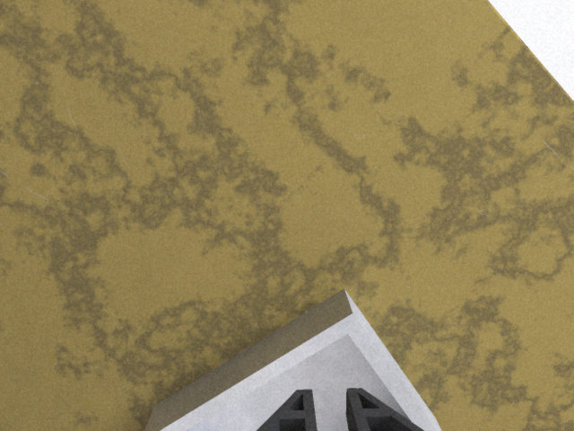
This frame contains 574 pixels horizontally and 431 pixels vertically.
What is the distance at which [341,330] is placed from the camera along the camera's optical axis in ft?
0.649

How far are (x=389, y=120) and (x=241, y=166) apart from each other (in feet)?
0.247

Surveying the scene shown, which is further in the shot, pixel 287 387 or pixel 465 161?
pixel 287 387

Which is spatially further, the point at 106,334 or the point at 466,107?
the point at 106,334

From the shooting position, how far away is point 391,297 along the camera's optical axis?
0.224m

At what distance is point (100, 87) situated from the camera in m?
0.193

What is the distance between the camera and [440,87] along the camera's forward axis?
0.195 m

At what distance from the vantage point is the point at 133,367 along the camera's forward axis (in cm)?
23.2

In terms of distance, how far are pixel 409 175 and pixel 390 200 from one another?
0.051 ft

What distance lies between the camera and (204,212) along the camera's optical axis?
0.688ft

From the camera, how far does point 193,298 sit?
22.2 centimetres

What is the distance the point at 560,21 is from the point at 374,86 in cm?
115.2

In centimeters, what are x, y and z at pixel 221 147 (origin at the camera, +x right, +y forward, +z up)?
(-3.2, 20.1, 3.3)

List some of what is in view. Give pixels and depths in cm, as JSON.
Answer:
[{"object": "tray", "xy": [309, 373], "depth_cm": 23.2}]

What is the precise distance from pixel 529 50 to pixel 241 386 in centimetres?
21.1

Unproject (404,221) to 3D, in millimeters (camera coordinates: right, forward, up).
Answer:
(61, 212, -3)

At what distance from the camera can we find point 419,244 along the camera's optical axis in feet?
0.708
